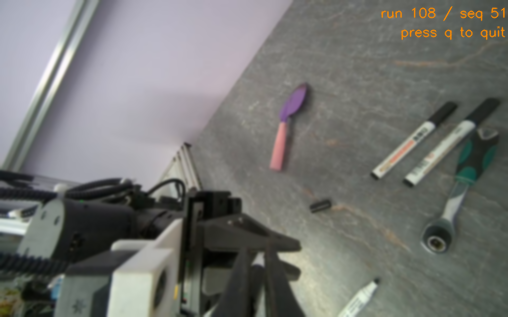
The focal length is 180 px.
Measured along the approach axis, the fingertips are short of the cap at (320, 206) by 6.9 inches.
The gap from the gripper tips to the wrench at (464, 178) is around 10.8 inches.
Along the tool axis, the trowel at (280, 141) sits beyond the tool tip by 11.6 inches.
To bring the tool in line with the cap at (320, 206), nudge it right.
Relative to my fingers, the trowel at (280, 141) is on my right.
